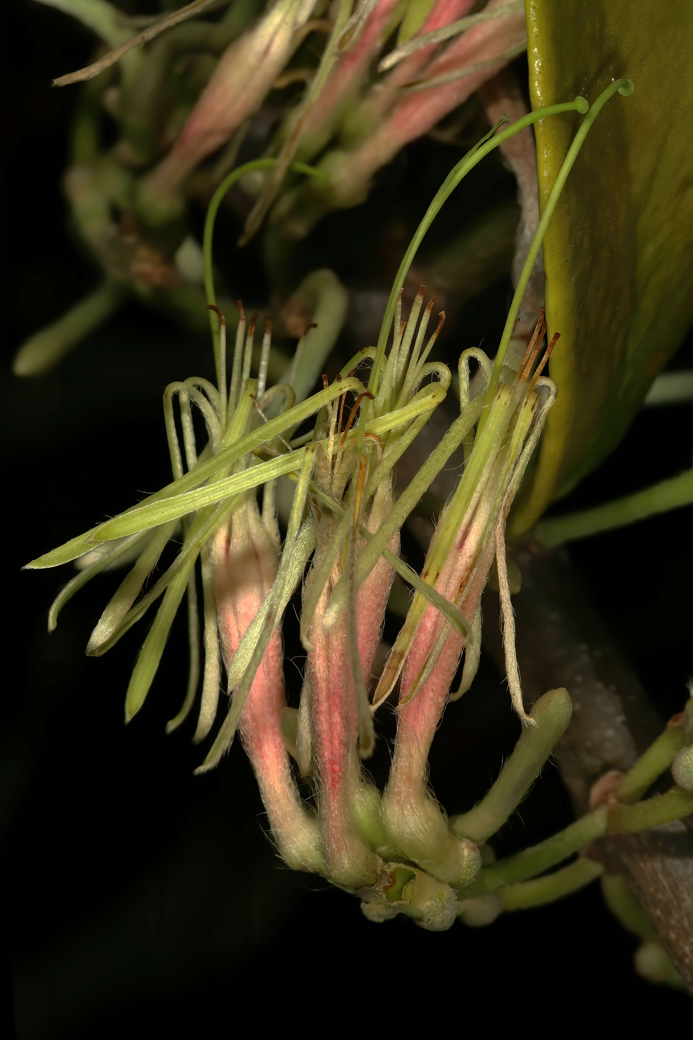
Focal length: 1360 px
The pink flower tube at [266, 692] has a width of 0.3 centimetres.
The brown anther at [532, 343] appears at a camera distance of 7.2 centimetres.
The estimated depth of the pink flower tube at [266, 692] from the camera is 8.0 centimetres.
